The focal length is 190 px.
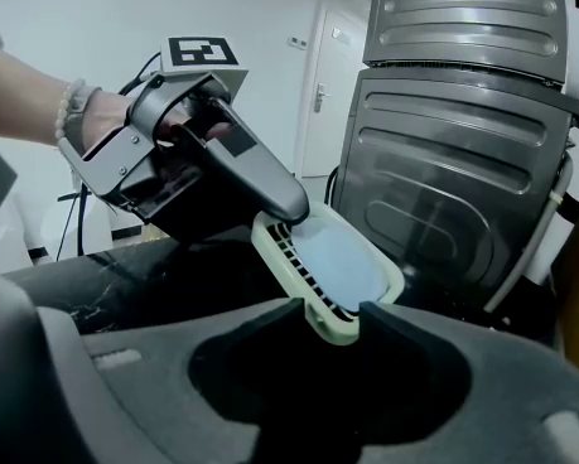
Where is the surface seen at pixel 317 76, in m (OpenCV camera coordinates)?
(0.245, -1.722, 1.695)

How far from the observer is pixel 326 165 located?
2.440 meters

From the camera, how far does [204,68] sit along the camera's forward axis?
108mm

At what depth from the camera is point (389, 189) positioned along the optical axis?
1.409 ft

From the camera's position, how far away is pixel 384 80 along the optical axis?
340mm

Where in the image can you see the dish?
(329,266)

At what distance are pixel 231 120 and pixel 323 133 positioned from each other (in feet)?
7.763

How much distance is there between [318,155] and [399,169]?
81.73 inches

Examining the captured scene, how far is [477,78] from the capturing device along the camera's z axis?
0.177 meters

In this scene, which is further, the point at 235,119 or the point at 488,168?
the point at 488,168

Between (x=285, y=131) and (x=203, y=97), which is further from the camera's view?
(x=285, y=131)

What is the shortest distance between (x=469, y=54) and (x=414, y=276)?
0.535 m

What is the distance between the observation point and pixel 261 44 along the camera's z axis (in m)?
1.294

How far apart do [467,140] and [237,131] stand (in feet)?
1.333

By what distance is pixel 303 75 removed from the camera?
163.7 cm

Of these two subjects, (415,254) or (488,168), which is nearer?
(488,168)

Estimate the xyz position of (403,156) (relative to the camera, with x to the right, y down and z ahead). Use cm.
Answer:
(26.2, -17.4, 37.2)

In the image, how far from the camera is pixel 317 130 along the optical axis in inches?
82.14
